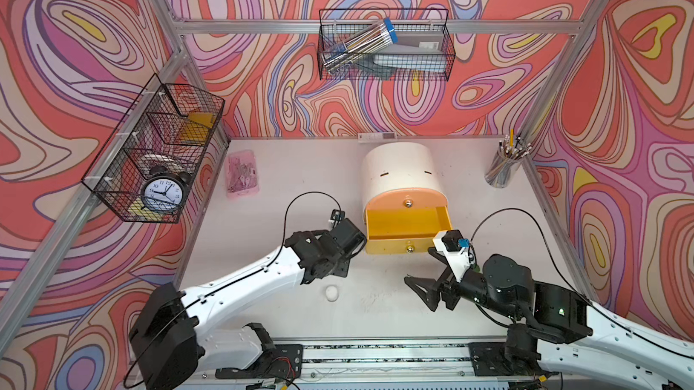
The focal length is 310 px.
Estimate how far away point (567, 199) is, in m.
1.02
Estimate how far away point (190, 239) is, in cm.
100.7
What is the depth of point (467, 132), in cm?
126.0
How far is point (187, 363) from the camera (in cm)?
39.4
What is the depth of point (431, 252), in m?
0.70
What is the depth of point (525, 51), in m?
1.00
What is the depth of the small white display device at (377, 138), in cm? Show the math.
Edges: (357, 138), (397, 137)
True span ≈ 15.6 cm
Apparent span = sqrt((397 - 357)^2 + (138 - 137)^2) = 40 px
Depth = focal length * true span / apparent span = 310 * 15.6 / 40 = 120.9 cm
